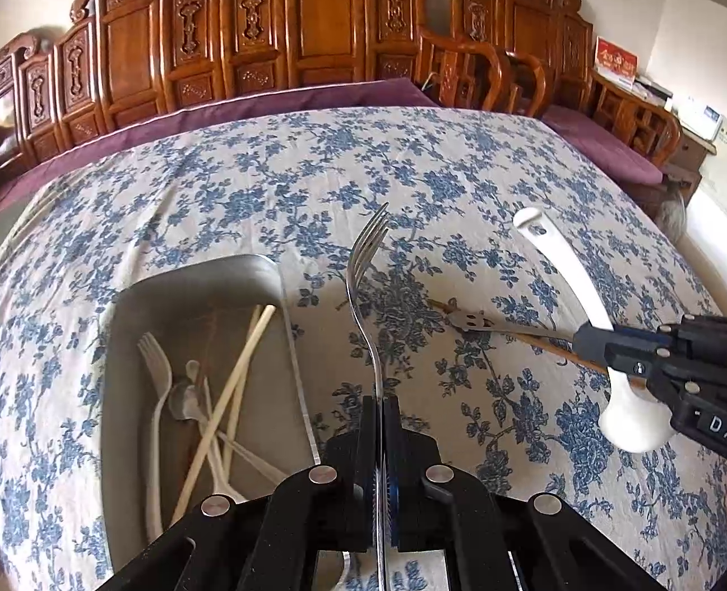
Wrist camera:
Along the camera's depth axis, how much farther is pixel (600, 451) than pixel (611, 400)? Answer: 45 millimetres
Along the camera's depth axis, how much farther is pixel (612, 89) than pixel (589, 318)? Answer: 815 millimetres
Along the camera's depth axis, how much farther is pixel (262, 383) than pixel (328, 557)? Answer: 68 millimetres
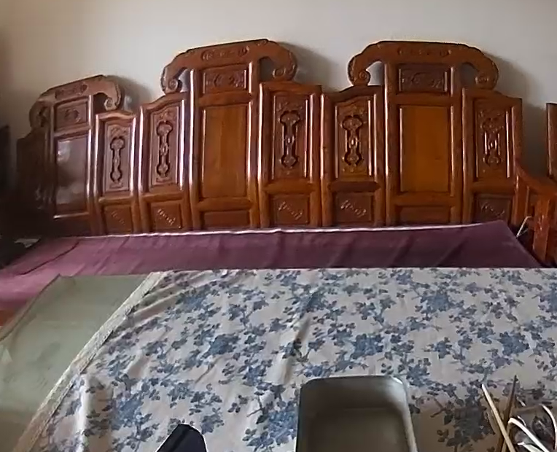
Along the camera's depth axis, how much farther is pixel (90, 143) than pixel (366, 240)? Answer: 378 millimetres
